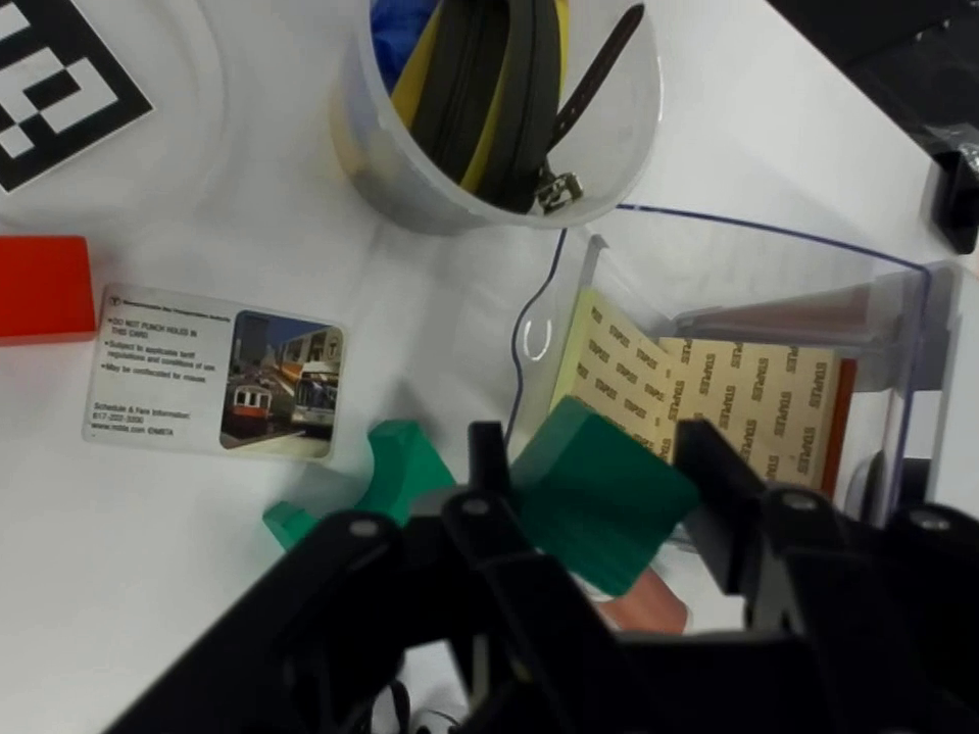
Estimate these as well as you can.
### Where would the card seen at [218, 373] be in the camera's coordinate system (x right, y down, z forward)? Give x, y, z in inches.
(-3.3, 0.0, 10.5)

